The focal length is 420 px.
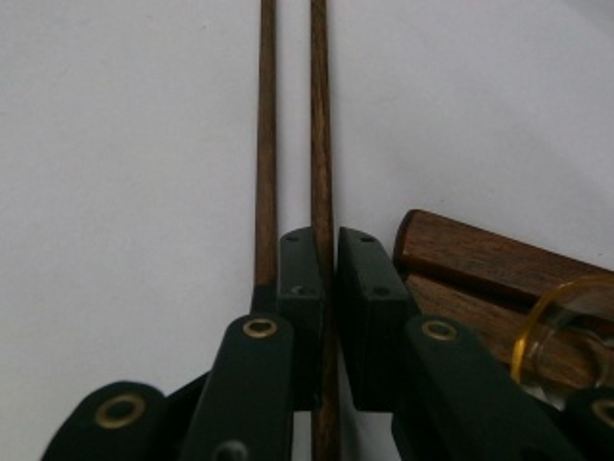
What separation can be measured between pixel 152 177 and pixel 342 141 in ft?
0.199

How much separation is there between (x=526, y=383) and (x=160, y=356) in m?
0.090

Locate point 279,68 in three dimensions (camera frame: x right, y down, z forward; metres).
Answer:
(-0.010, -0.055, 0.142)

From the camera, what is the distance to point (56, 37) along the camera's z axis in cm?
15.3

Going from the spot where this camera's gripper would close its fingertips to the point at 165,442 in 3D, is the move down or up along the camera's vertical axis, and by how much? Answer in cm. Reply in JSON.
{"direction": "down", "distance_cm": 2.0}

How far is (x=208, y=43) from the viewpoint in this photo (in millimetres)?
148

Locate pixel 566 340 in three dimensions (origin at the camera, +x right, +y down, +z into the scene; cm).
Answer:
(5.9, 2.5, 9.7)

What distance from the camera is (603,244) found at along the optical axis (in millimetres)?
114

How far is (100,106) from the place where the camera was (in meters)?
0.140

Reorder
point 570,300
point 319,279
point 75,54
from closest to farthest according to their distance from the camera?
point 319,279, point 570,300, point 75,54

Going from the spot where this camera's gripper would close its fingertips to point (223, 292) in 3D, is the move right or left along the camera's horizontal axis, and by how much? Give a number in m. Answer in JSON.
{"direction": "left", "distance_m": 0.026}

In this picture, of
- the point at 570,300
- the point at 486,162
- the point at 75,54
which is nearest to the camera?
the point at 570,300

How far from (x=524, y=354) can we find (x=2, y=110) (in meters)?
0.179

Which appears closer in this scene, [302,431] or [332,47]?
[302,431]

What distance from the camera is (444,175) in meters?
0.124

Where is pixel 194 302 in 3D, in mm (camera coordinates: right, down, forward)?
(-31, 20, 114)

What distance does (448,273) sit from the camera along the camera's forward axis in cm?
10.5

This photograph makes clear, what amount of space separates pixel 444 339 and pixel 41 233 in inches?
4.73

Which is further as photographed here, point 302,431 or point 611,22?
point 611,22

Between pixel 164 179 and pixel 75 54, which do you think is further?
pixel 75 54

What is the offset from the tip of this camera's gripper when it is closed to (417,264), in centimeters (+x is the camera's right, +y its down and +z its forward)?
(2.5, 0.2, -0.6)

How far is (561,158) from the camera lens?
0.124m

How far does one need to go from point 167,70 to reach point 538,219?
0.127 metres

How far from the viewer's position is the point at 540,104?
0.131 metres

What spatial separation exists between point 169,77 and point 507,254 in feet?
0.394

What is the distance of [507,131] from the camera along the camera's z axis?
128mm

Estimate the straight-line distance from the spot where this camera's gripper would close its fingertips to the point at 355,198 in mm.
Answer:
22
